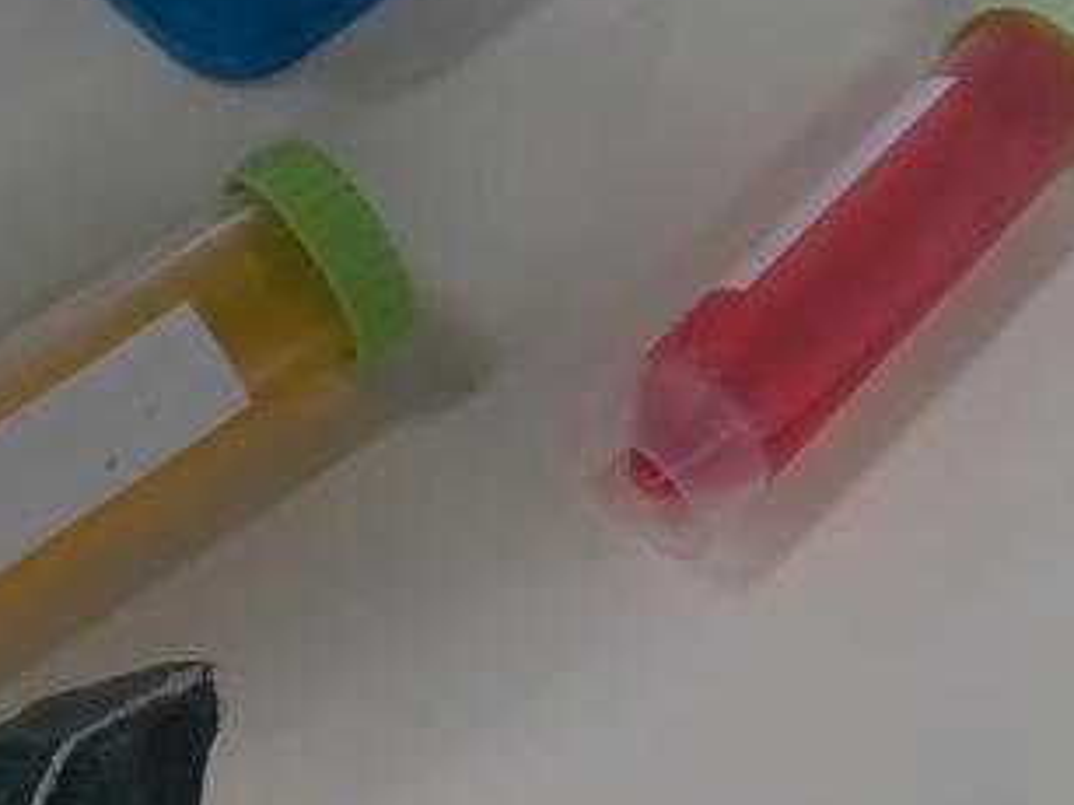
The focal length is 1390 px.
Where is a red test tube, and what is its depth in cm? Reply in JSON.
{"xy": [1037, 78], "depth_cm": 23.1}
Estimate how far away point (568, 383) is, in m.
0.23
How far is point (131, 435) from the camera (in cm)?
19.4
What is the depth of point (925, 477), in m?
0.24
